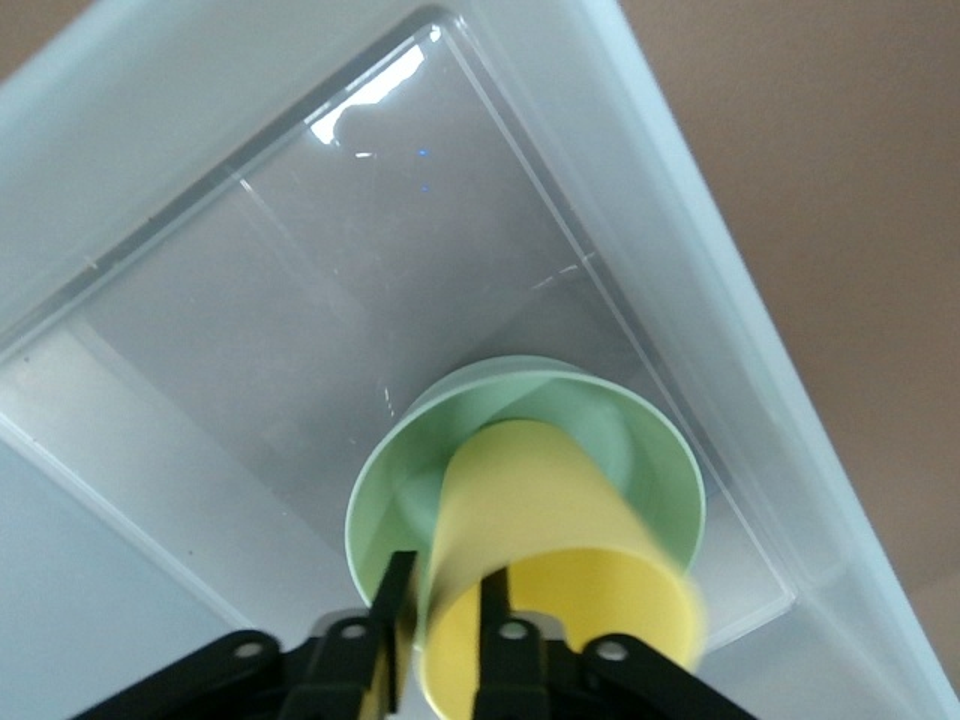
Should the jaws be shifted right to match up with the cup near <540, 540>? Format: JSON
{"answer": true}

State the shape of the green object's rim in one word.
Round

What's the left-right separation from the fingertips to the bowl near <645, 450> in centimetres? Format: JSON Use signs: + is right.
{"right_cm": 6.9}

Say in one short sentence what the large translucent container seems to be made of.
It seems to be made of plastic.

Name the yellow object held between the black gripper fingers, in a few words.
A yellow cup

